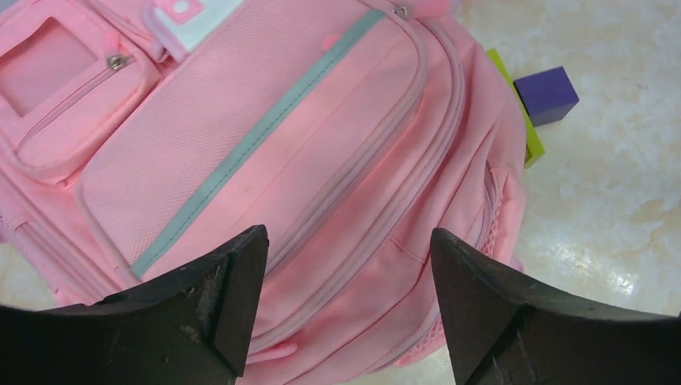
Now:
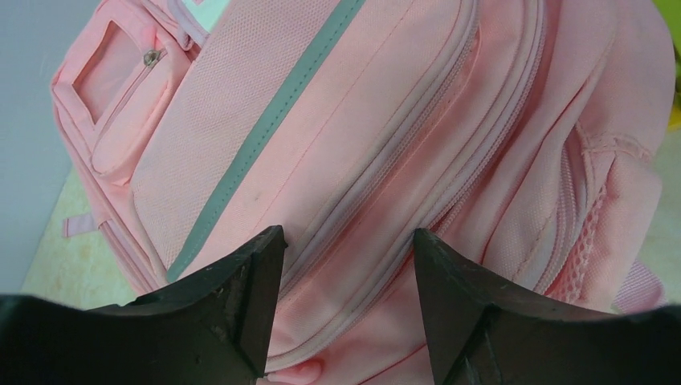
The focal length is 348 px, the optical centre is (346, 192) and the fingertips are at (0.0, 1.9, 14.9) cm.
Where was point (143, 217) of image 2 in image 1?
[97, 212]
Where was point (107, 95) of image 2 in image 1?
[40, 89]
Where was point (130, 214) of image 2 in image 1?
[68, 213]
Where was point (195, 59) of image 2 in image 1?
[174, 71]
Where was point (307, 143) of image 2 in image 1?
[298, 147]
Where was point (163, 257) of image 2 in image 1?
[126, 250]
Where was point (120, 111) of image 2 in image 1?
[69, 106]
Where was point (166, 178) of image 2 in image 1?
[135, 174]
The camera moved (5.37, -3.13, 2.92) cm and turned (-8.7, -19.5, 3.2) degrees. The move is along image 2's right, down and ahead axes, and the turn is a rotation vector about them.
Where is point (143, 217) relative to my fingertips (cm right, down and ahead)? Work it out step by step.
Match in image 1: (97, 212)
Lens distortion: small
With the camera's turn undone = (97, 212) rotated by (8.7, 19.5, -3.2) degrees = (246, 168)
Shift in x = 246 - 143 = 103 px
Pixels from centre = 246 - 346 = -100 px
Depth = (focal length * move right - pixels from centre * move ahead) / shift = (348 * 5.37 - (-100) * 2.92) / 103 = (1868.76 - (-292)) / 103 = 2160.76 / 103 = 21.0 cm
Right of the camera: about -12.4 cm
Down from the camera: about 1.5 cm
From the fingertips = (right, down, depth) - fingertips = (-12.4, 1.5, 21.0) - (0.0, 1.9, 14.9) = (-12.4, -0.4, 6.1) cm
Would the fingertips close on that exact spot? no
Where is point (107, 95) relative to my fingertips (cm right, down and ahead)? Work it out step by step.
Match in image 1: (40, 89)
Lens distortion: small
With the camera's turn undone = (40, 89) rotated by (8.7, 19.5, -3.2) degrees = (193, 68)
Shift in x = 193 - 107 = 86 px
Pixels from centre = 193 - 346 = -153 px
Depth = (focal length * move right - pixels from centre * move ahead) / shift = (348 * 5.37 - (-153) * 2.92) / 86 = (1868.76 - (-446.76)) / 86 = 2315.52 / 86 = 26.9 cm
Right of the camera: about -18.7 cm
Down from the camera: about -7.6 cm
From the fingertips = (right, down, depth) - fingertips = (-18.7, -7.6, 26.9) - (0.0, 1.9, 14.9) = (-18.7, -9.5, 12.0) cm
Would the fingertips close on that exact spot? no
